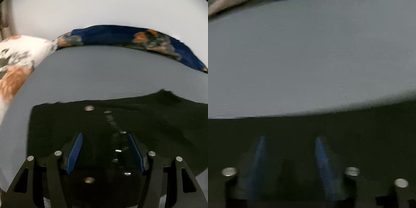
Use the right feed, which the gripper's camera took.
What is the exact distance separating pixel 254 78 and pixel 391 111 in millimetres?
219

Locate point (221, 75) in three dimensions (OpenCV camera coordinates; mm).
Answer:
(-173, -53, 290)

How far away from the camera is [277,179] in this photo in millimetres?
189

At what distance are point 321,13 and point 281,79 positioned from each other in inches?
6.81

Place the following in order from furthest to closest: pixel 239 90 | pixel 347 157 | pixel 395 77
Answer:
pixel 239 90 → pixel 395 77 → pixel 347 157

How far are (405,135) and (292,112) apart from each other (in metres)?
0.16

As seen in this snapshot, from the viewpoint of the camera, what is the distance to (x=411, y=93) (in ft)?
0.71

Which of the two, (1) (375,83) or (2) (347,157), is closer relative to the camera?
(2) (347,157)

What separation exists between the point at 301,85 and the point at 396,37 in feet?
0.63

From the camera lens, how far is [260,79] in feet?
0.88

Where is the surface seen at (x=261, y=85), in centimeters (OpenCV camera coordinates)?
(-8.2, -3.0, 26.4)

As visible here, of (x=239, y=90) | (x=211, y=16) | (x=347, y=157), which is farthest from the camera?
(x=211, y=16)

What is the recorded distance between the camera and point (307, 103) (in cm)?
23.8

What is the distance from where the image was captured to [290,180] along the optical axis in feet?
0.61

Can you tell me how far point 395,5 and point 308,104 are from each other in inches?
11.77

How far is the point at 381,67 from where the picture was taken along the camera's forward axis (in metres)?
0.24

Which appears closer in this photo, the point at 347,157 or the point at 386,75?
the point at 347,157

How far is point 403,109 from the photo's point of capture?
8.20 inches

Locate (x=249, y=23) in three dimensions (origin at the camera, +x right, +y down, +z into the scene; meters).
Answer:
(-0.142, -0.191, 0.348)

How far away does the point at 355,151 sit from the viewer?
0.645ft

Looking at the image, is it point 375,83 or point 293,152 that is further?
point 375,83

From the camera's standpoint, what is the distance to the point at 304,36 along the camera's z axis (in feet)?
0.97

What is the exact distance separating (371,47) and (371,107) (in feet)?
0.36
